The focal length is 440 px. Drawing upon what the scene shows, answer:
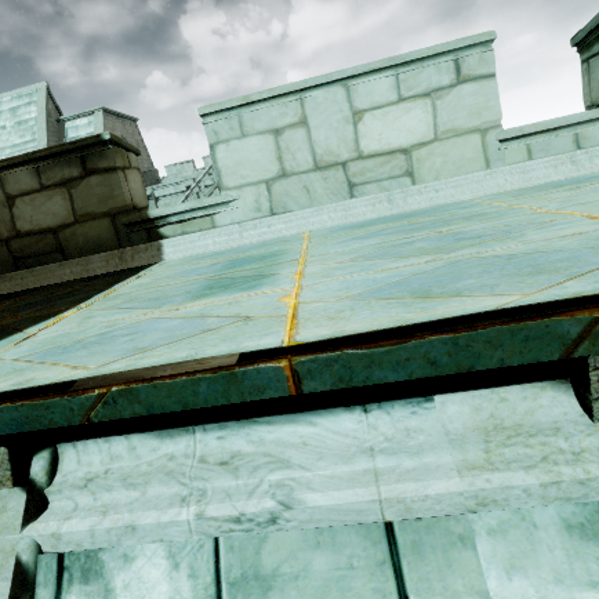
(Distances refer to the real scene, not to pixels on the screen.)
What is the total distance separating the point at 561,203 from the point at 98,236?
379 cm

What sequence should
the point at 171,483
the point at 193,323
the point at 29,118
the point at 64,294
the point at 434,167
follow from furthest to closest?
the point at 29,118, the point at 434,167, the point at 64,294, the point at 193,323, the point at 171,483

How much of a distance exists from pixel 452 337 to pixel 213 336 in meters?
0.71

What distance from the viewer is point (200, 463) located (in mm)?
1372

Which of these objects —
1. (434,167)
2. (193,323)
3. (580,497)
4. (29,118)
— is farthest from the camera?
(29,118)

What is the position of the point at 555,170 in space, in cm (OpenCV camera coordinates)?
(206, -106, 374)

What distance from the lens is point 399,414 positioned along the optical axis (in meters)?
1.36

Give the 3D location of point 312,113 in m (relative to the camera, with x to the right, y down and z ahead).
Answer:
(0.10, -1.64, 3.82)

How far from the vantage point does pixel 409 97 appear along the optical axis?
12.3 ft

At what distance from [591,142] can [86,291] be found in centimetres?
419

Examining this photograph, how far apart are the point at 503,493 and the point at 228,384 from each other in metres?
0.75

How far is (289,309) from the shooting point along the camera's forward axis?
1540 mm

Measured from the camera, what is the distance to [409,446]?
1284mm

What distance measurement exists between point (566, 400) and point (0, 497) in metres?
1.73

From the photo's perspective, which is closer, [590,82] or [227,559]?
[227,559]

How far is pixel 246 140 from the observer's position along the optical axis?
12.8 ft

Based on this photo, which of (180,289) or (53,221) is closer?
(180,289)

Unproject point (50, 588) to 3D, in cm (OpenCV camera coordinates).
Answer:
(-73, 84, 128)

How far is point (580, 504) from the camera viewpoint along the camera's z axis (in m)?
1.19

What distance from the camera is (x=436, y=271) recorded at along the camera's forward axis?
65.1 inches

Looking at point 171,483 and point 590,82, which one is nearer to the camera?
point 171,483

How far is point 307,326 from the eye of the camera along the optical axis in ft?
4.36

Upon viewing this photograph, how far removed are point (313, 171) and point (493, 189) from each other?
1.49 m
